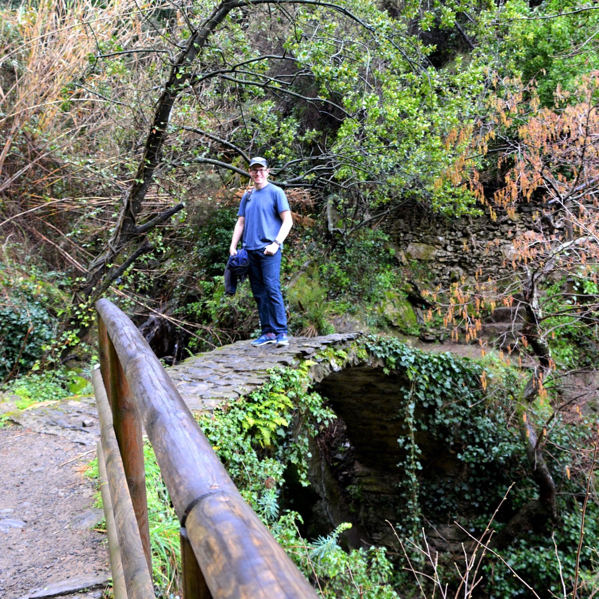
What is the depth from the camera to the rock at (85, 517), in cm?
268.9
